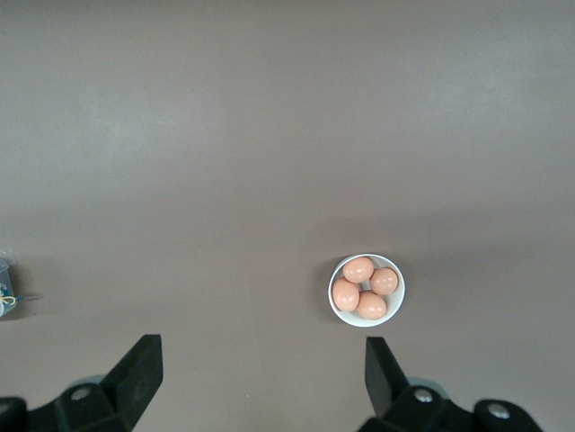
What depth would a depth sensor at the camera report for the box located at column 3, row 288, in inches?
=> 21.5
Less than 50 inches between the lens and the bowl located at column 367, row 289? Write 1 for yes and 0 for no.
=> 1
Range to the spot at column 257, row 336, in inches?
=> 23.4
Work out how far the spot at column 233, row 291 is from the camera's viewpoint. Report lengths in inches.
=> 22.8
What's the z-distance of the spot at column 221, row 137 from the camera, in inches?
=> 21.3
